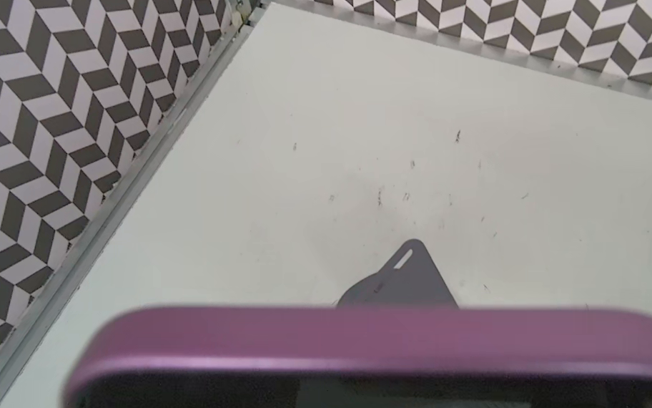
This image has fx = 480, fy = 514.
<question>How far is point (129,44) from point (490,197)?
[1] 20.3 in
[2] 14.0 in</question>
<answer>[2] 14.0 in</answer>
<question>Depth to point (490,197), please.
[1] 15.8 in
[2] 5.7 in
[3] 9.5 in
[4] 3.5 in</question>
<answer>[1] 15.8 in</answer>
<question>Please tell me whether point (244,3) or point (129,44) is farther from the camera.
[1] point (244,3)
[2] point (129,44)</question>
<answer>[1] point (244,3)</answer>
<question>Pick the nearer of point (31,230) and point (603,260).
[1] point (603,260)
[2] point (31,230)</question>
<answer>[1] point (603,260)</answer>
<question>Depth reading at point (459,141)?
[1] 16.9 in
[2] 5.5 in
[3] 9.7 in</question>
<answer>[1] 16.9 in</answer>
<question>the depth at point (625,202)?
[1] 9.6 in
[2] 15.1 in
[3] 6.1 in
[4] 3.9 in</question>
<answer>[2] 15.1 in</answer>
